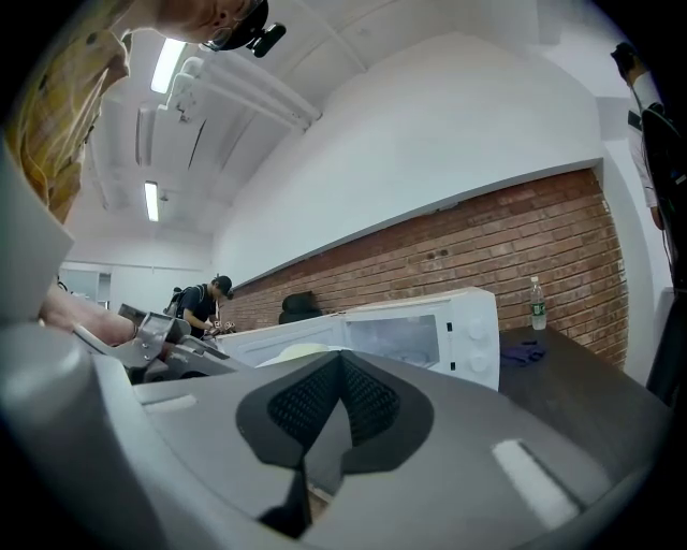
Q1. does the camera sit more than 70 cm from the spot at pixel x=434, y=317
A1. No

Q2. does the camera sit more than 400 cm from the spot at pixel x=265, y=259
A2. No

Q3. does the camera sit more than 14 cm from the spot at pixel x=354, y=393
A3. No

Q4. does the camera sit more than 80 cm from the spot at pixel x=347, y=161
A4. Yes

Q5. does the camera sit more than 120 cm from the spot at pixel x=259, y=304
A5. Yes

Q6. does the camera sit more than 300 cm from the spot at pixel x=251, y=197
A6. No

